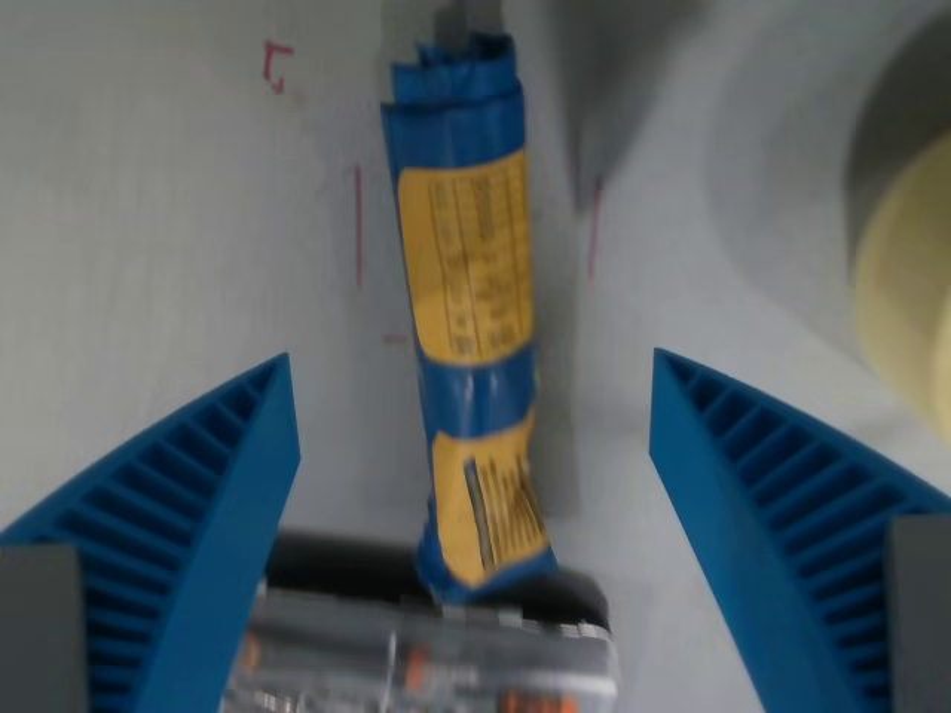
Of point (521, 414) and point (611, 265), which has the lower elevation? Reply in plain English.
Point (611, 265) is lower.
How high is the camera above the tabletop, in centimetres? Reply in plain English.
It's 24.2 cm up.
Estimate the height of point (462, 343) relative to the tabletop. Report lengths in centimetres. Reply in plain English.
Its height is 3.4 cm.
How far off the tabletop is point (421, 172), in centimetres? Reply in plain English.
It's 3.2 cm up.
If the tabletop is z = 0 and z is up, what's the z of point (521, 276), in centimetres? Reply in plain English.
It's 3.0 cm up.
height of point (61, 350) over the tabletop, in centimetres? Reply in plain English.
It's 0.0 cm up.
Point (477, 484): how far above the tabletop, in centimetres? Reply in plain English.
It's 3.2 cm up.
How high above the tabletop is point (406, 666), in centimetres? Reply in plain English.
It's 1.8 cm up.
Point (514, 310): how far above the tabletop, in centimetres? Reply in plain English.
It's 3.1 cm up.
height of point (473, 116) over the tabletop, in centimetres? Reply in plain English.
Its height is 3.4 cm.
